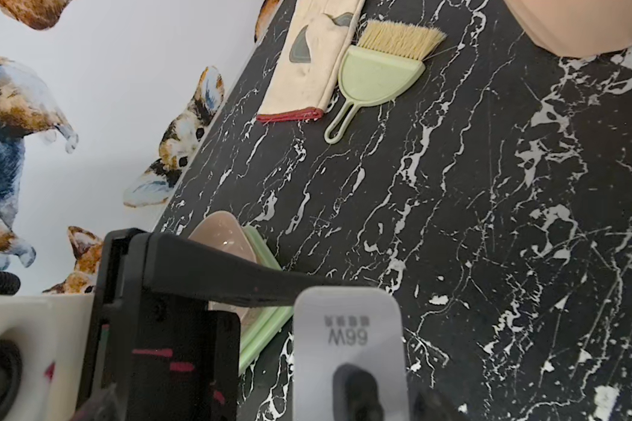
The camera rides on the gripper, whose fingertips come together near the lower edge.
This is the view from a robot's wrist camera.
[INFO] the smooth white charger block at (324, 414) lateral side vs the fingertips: right
